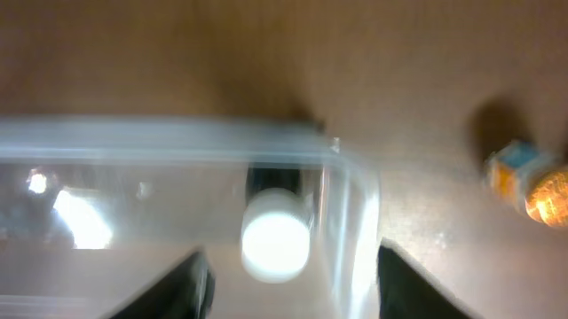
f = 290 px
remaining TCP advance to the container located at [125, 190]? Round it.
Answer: 0.14 m
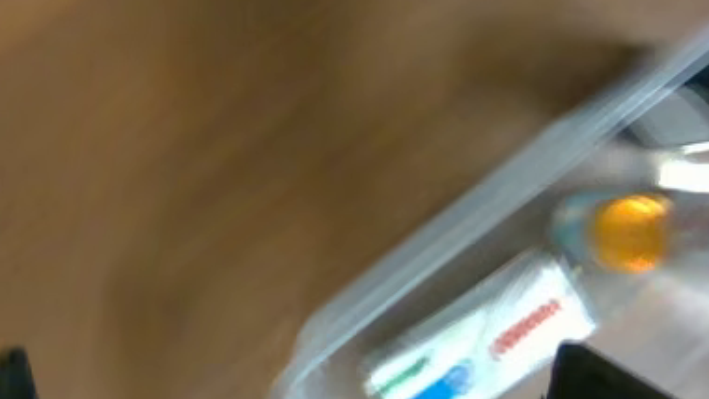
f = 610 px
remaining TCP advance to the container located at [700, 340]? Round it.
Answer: 0.21 m
